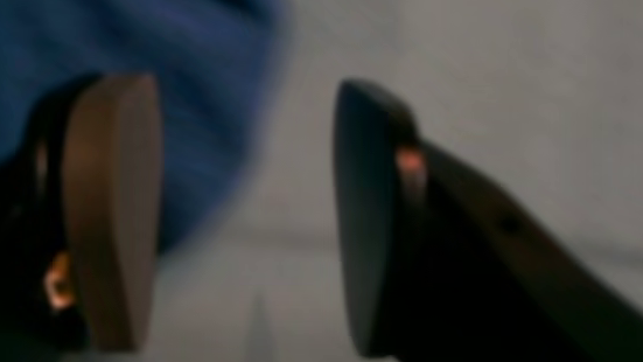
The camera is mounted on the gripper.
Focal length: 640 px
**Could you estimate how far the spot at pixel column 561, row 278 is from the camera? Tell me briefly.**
Roughly 7.2 centimetres.

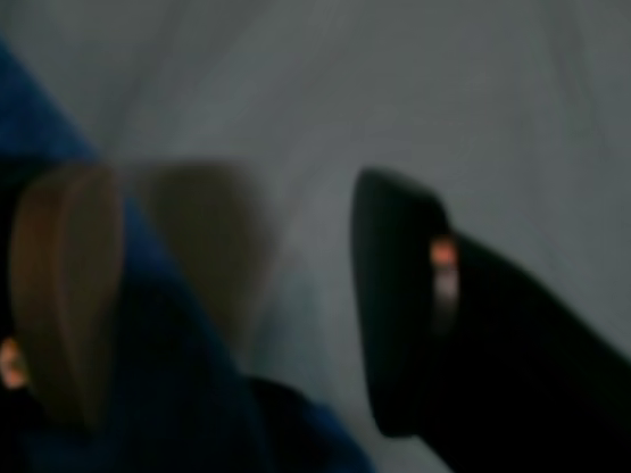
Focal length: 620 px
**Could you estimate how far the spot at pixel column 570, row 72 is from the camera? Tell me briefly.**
Roughly 14.6 centimetres.

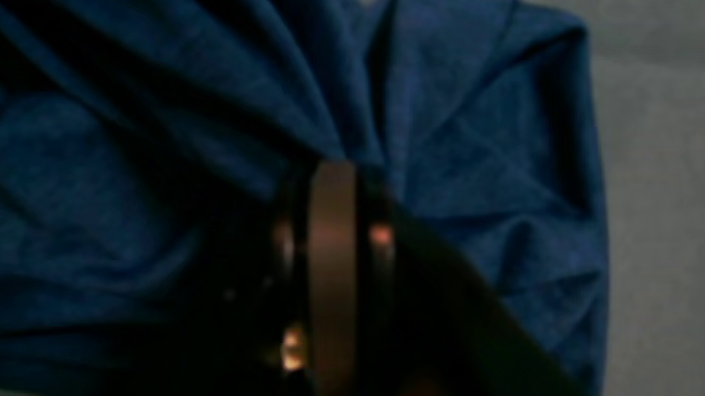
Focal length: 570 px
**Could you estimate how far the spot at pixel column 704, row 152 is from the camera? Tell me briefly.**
Roughly 16.8 centimetres.

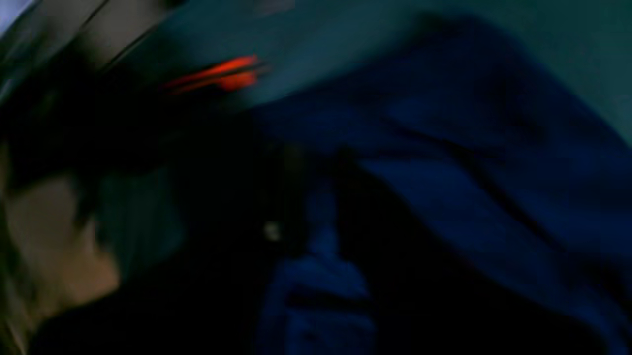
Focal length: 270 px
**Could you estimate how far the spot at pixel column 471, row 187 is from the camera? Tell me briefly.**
Roughly 19.3 centimetres.

